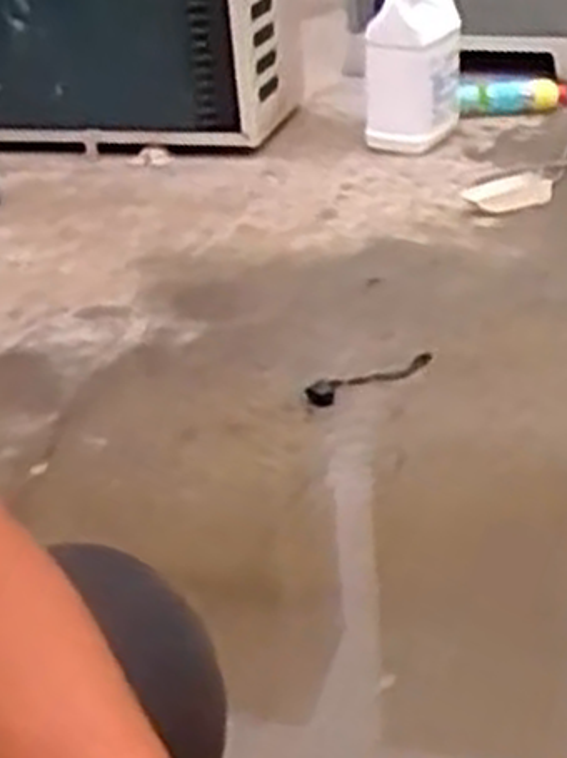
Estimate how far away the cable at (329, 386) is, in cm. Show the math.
Edge pixels: (304, 393), (432, 359)
True span ≈ 14.6 cm
Span in pixels = sqrt((432 - 304)^2 + (393 - 359)^2) = 132 px
Focal length ≈ 1310 px
Depth = focal length * true span / span in pixels = 1310 * 14.6 / 132 = 144.9 cm
